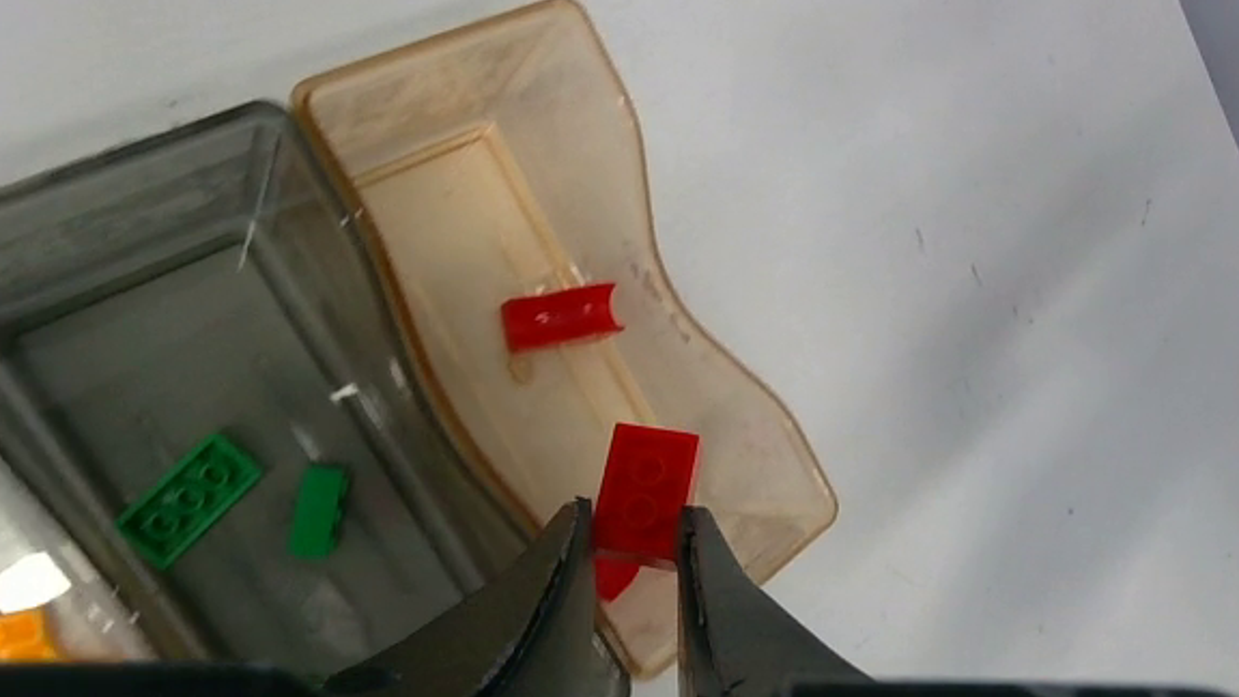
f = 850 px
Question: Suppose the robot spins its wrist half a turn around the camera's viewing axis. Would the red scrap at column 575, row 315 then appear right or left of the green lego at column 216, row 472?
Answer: left

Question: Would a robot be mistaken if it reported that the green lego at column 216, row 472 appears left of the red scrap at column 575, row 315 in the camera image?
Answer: no

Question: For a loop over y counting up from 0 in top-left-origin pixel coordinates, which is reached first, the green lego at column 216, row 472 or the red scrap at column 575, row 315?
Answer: the red scrap

